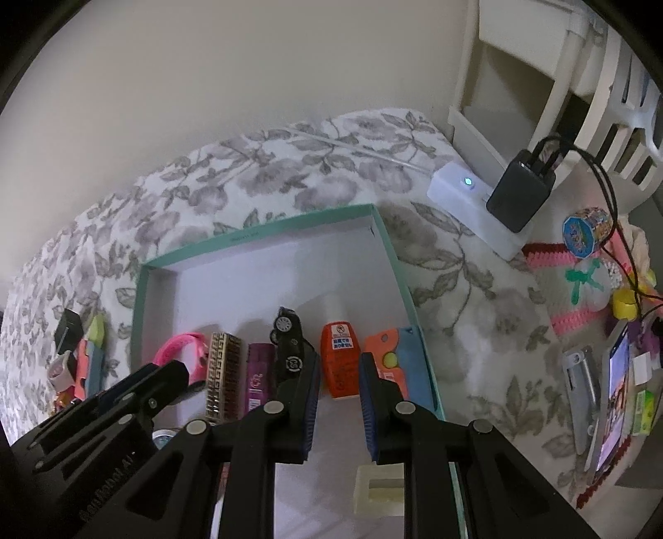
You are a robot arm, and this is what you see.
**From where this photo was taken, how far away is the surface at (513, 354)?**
17.6 cm

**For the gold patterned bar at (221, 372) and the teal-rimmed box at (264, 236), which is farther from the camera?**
the teal-rimmed box

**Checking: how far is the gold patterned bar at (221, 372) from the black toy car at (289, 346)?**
5.7 cm

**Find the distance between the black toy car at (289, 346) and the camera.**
15.9 cm

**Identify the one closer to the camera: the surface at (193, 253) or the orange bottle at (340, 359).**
the orange bottle at (340, 359)

